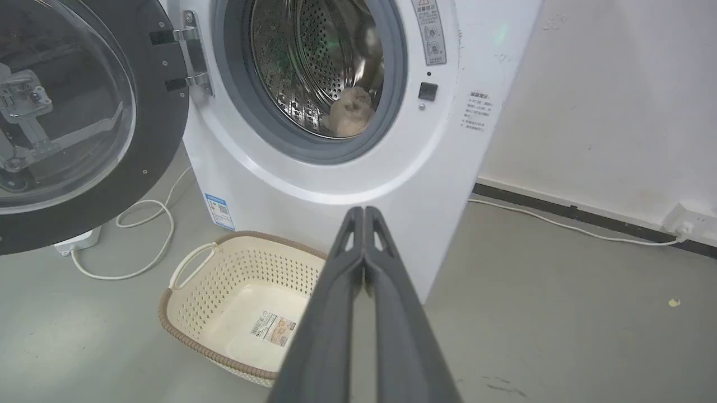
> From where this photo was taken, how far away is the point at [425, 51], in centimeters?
34.7 cm
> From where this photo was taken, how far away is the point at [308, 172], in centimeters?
54.5 cm
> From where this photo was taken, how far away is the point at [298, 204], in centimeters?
58.3 cm
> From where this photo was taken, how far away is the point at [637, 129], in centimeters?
71.9 cm
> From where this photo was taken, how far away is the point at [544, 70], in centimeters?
73.0 cm
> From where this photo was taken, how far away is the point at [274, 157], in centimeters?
56.1 cm
